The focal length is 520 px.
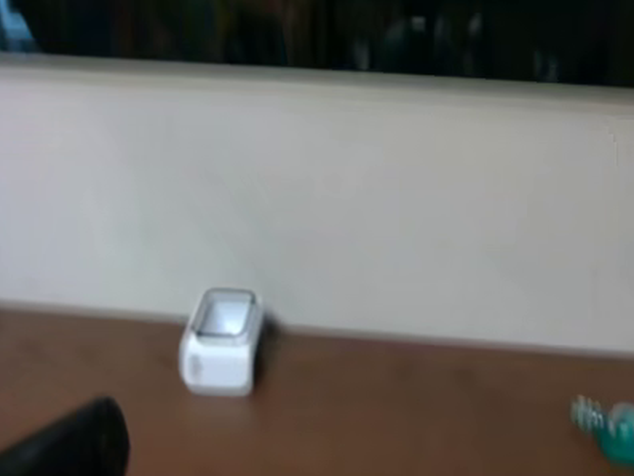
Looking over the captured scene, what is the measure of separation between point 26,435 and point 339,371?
0.371 metres

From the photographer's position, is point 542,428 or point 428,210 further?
point 428,210

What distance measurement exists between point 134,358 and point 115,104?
13.71 inches

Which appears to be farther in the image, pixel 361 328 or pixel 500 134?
pixel 361 328

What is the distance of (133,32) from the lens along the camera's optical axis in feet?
2.351

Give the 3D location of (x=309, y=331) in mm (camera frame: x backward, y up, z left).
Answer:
(-804, -144, 10)

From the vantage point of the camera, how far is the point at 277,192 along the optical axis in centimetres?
74.1

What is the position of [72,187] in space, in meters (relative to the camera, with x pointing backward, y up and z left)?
(-0.797, 0.072, 0.350)

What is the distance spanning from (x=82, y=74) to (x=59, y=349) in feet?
1.248

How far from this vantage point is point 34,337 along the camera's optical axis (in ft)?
2.620

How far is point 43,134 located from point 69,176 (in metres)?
0.064

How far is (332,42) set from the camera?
26.48 inches

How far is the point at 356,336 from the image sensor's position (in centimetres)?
78.8

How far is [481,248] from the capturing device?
715mm

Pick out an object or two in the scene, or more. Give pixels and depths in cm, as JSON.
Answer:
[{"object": "pale wall", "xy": [431, 202], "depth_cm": 70.5}, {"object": "bottle", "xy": [610, 427], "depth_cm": 55.5}]

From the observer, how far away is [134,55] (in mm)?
727

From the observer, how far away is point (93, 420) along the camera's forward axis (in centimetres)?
8.9
